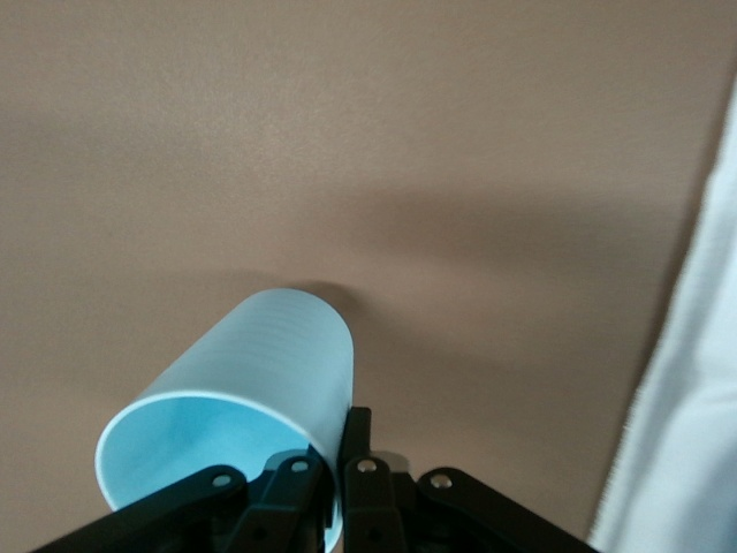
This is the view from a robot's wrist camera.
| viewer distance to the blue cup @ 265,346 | 13.9 cm |
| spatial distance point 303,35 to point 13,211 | 16.6 cm |
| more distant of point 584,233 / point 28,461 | point 28,461 |
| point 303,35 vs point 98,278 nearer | point 303,35 |
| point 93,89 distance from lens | 20.3 cm |
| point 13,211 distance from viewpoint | 21.8 cm |
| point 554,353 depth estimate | 21.9 cm |
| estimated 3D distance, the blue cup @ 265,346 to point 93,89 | 15.7 cm |
